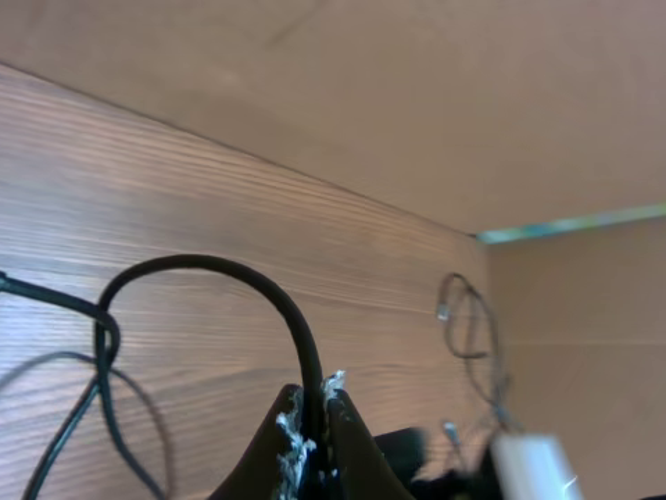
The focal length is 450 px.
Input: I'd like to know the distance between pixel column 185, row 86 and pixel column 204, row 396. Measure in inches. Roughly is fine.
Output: 12
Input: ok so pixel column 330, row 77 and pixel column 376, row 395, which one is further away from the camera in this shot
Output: pixel column 376, row 395
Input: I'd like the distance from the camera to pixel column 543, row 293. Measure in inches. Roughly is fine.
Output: 36
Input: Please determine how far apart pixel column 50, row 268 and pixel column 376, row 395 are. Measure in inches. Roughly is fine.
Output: 18
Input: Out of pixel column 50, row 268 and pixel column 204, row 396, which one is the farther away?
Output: pixel column 204, row 396
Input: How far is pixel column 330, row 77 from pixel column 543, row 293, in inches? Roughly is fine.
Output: 27
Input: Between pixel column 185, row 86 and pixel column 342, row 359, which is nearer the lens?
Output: pixel column 185, row 86
